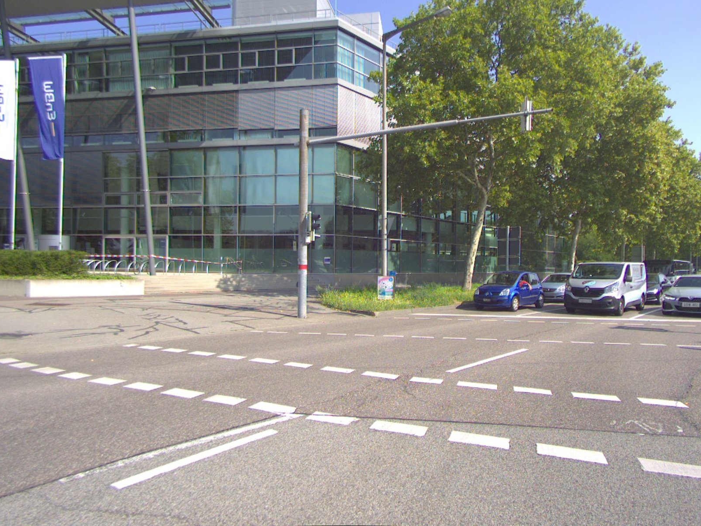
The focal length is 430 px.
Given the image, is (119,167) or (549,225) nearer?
(119,167)

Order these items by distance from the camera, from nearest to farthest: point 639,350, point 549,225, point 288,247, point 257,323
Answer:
1. point 639,350
2. point 257,323
3. point 549,225
4. point 288,247

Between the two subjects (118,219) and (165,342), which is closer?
(165,342)

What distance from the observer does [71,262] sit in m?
18.4

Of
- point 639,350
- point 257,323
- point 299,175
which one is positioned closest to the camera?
point 639,350

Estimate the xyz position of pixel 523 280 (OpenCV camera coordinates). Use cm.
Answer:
(715, 69, 1785)

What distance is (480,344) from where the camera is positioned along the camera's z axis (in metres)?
8.95

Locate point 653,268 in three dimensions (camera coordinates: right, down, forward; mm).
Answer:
(29395, 461, 41898)

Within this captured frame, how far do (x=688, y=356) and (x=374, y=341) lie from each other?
5.63 meters

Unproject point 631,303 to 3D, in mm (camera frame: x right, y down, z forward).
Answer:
(11695, 1639, 17954)

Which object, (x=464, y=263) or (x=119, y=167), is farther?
(x=119, y=167)

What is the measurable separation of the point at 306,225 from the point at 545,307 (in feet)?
33.7

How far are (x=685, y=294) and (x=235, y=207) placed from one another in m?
24.8

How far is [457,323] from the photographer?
12023 mm

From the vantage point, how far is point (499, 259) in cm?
2676

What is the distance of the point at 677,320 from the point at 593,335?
4.97 metres

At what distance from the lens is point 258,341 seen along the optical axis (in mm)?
8947

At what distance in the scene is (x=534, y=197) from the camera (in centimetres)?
2940

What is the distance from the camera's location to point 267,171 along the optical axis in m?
29.2

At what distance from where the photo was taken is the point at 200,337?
9.19m

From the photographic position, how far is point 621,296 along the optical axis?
1605cm

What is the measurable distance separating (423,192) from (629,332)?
593 inches

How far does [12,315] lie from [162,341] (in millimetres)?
5773
